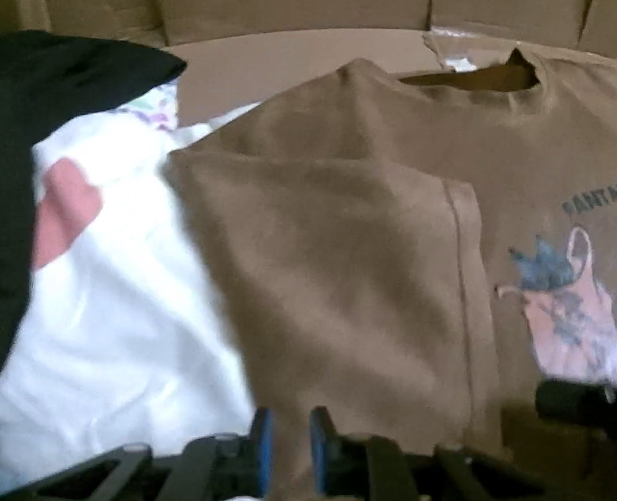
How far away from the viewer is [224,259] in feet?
0.74

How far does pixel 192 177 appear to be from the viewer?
0.831ft

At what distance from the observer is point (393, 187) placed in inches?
10.09

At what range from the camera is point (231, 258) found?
0.744 ft

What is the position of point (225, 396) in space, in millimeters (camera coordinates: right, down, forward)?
(-41, 72, 198)

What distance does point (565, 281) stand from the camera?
23.5cm

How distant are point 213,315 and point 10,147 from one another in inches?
6.32

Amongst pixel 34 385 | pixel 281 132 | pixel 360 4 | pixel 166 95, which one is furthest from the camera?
pixel 360 4

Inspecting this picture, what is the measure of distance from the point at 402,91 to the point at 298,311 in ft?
0.69

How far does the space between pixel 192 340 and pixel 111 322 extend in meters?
0.05

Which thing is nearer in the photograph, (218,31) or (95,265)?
(95,265)

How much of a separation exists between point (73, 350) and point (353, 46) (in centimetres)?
39.1

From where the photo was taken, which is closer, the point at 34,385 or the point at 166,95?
the point at 34,385

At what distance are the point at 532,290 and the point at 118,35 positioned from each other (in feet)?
1.61

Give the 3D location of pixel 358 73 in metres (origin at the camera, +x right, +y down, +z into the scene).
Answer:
(0.041, -0.146, 0.322)

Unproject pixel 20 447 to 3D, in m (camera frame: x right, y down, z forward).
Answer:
(-0.170, 0.109, 0.183)

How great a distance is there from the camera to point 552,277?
0.774 feet

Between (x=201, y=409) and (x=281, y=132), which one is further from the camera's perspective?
(x=281, y=132)

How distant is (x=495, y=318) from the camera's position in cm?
22.2

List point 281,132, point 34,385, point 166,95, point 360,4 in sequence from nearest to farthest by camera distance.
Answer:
point 34,385
point 281,132
point 166,95
point 360,4

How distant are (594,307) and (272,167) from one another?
228 mm

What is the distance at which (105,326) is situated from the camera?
205mm

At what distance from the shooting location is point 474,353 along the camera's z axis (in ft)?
0.69
